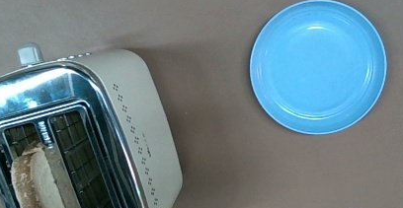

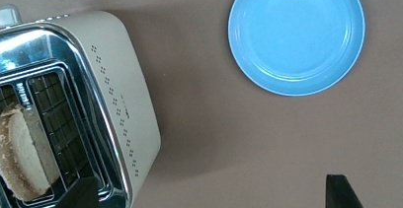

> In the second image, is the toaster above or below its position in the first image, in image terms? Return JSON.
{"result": "above"}
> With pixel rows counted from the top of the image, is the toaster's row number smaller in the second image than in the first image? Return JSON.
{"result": "yes"}
